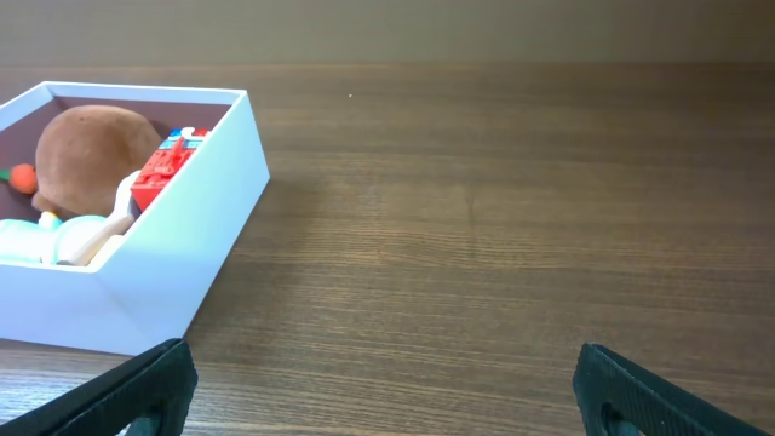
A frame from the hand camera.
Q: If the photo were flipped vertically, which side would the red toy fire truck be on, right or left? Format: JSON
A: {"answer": "left"}
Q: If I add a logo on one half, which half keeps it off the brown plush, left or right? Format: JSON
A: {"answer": "right"}
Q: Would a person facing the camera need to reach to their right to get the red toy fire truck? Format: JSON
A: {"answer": "yes"}
